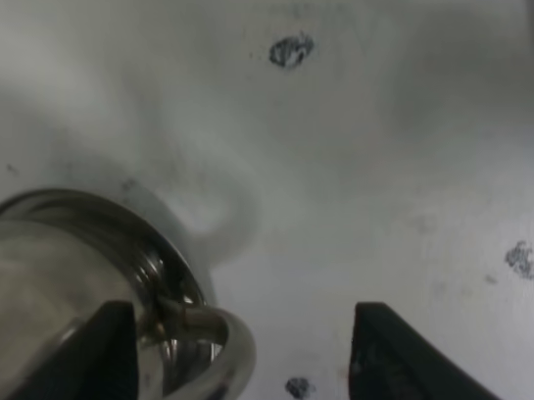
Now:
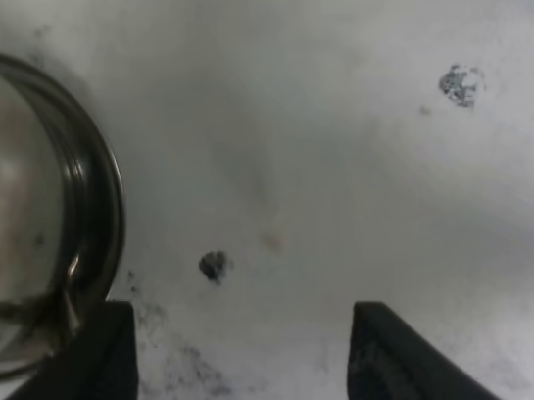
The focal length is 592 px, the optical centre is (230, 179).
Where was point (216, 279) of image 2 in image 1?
[301, 399]
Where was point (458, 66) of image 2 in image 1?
[524, 242]
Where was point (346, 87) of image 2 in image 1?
[414, 253]
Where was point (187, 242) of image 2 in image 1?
[273, 367]
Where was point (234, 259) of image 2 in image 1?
[315, 384]
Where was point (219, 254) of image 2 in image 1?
[303, 380]
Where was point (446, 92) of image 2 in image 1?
[511, 265]
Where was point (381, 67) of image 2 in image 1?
[448, 237]
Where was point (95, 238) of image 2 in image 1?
[194, 364]
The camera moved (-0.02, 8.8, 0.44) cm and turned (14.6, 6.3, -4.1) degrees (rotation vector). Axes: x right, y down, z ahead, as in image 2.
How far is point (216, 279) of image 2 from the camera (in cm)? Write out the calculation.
Match in image 1: (301, 399)
Lens distortion: small
Corrected for the turn = (301, 399) rotated by (-14.6, -6.3, 4.1) degrees = (217, 594)
Parallax in y = 594 - 279 = 315 px
Pixels from centre = 594 - 179 = 415 px
Depth = (focal length × move down - pixels from centre × move ahead) / parallax = (592 × 8.8 - 415 × 0.44) / 315 = (5209.6 - 182.6) / 315 = 5027 / 315 = 16.0 cm
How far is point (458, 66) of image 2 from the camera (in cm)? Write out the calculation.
Match in image 1: (524, 242)
Lens distortion: small
Corrected for the turn = (524, 242) rotated by (-14.6, -6.3, 4.1) degrees = (452, 415)
Parallax in y = 415 - 66 = 349 px
Pixels from centre = 415 - 179 = 236 px
Depth = (focal length × move down - pixels from centre × move ahead) / parallax = (592 × 8.8 - 236 × 0.44) / 349 = (5209.6 - 103.84) / 349 = 5105.76 / 349 = 14.6 cm
